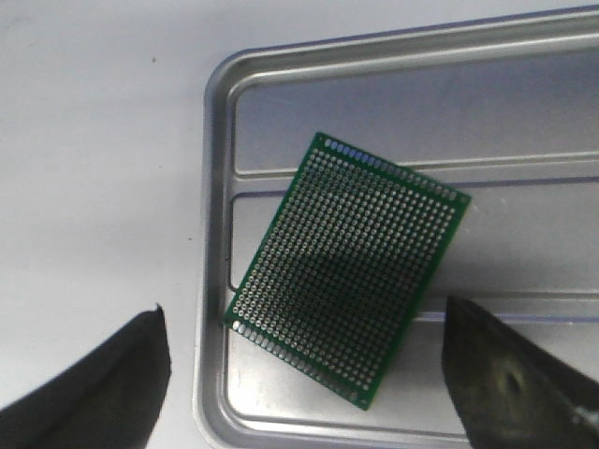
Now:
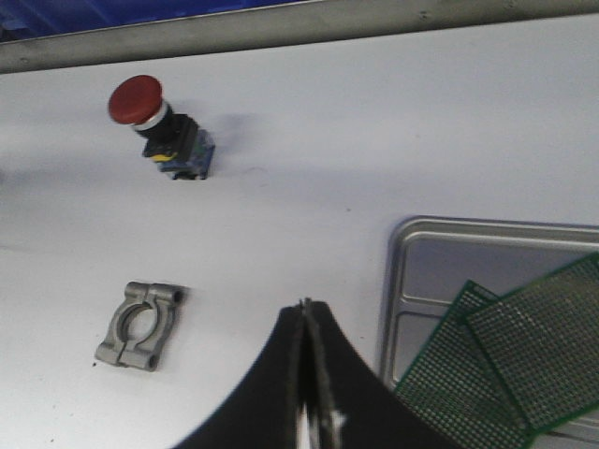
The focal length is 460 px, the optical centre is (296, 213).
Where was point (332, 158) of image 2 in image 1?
out of view
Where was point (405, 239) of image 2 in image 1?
[232, 90]
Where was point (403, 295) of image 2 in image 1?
[236, 171]
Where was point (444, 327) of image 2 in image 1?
[288, 205]
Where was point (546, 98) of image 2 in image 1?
out of view
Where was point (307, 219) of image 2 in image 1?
[100, 84]
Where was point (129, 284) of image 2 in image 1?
out of view
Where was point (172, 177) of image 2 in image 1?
out of view
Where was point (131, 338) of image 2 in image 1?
out of view
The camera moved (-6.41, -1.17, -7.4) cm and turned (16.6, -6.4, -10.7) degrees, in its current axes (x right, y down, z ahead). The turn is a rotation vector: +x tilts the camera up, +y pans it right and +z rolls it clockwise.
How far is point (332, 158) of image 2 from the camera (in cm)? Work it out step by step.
Match in image 1: out of view, so can't triangulate
Depth ≈ 31.7 cm
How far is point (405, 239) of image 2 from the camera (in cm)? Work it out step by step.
Match in image 1: (232, 90)
Lens distortion: small
With the camera's turn undone = (232, 90) rotated by (-16.6, 6.4, 10.7) degrees = (296, 221)
Shift in x = 296 - 405 = -109 px
Pixels from centre = 296 - 296 = 0 px
Depth = (focal length × move right - pixels from centre × move ahead) / shift = (460 × (-6.41) - 0 × (-7.4)) / (-109) = (-2948.6 - 0) / (-109) = -2948.6 / (-109) = 27.1 cm
